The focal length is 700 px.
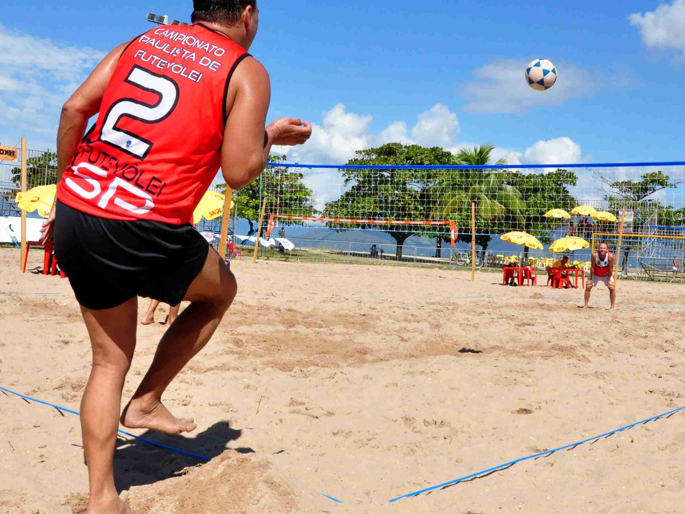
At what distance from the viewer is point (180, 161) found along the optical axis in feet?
6.38

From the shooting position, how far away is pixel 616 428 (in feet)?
10.7

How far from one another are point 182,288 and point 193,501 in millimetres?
627

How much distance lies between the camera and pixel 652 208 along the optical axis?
17.4m

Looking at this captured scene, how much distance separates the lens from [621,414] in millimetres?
3504

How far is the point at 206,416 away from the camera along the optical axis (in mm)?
3308

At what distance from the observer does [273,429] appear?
3.15 metres

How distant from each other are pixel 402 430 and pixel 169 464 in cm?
108

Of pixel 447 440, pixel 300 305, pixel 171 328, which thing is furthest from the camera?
pixel 300 305

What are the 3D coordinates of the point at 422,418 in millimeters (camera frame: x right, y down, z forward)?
(386, 772, 3382)

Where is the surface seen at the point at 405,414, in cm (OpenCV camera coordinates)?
(31, 76, 343)

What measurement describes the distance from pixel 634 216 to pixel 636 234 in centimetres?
59

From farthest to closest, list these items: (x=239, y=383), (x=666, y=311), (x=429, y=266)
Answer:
(x=429, y=266), (x=666, y=311), (x=239, y=383)

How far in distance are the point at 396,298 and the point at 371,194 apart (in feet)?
78.8

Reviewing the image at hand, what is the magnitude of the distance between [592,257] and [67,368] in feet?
25.8

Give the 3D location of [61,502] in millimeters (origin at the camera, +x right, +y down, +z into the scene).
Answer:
(-835, 727, 2195)

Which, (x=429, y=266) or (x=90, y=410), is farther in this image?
(x=429, y=266)

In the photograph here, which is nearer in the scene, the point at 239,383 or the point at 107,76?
the point at 107,76

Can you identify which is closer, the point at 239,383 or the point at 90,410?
the point at 90,410

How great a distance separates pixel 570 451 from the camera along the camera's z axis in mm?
2948

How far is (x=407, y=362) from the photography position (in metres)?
4.55

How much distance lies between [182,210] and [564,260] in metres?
15.8

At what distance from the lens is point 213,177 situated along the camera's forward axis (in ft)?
6.77
